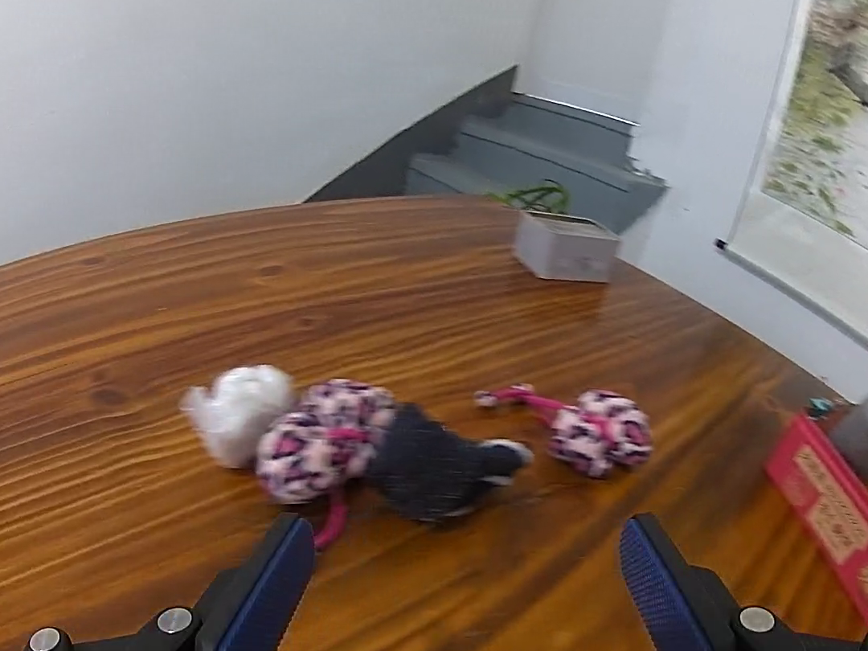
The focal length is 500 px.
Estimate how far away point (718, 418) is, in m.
0.386
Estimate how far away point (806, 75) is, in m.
0.934
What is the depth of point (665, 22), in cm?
125.4
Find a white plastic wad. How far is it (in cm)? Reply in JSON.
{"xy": [239, 410], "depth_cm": 24.3}
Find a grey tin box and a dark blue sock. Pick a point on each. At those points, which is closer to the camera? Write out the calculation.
Grey tin box: pixel (567, 249), depth ≈ 54.3 cm
Dark blue sock: pixel (439, 470), depth ≈ 22.9 cm
Depths: 22.9 < 54.3
Closer: dark blue sock
